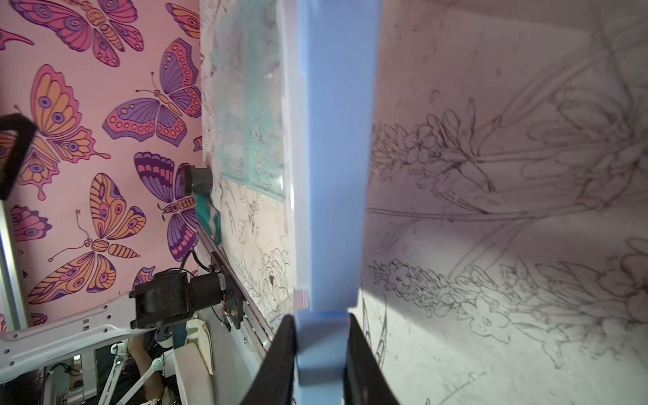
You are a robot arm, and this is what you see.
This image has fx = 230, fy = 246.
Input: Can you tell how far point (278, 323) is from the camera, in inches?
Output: 12.4
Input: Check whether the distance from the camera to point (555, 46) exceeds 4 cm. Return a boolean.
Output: True
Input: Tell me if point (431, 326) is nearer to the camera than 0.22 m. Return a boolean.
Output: True
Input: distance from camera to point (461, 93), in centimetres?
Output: 12.2
